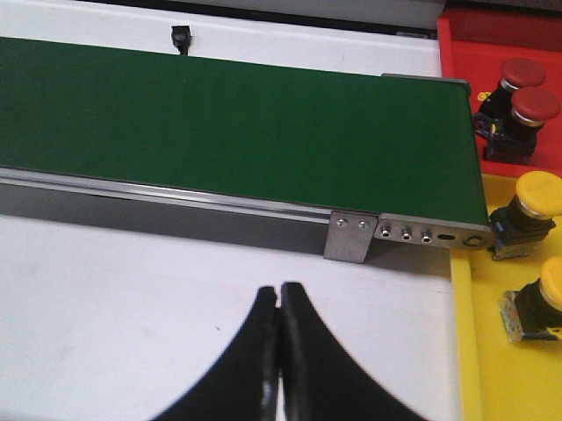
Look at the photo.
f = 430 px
The estimated depth of the point at 184,338 from the camera is 0.321 m.
The straight-line distance between the point at 92,158 and the point at 65,119 is 0.051 m.
The Euclidean distance from the point at 144,285 to the point at 535,139 measures 0.354 m.
The point at 375,306 lies at roughly 0.336 m from the camera.
Looking through the camera, the point at 542,42 is about 0.512 m away.
How much farther the point at 535,139 is than the point at 92,158 from the camera: 0.052 m.
The distance separating the point at 375,306 and the point at 184,338 is roughly 0.147 m.
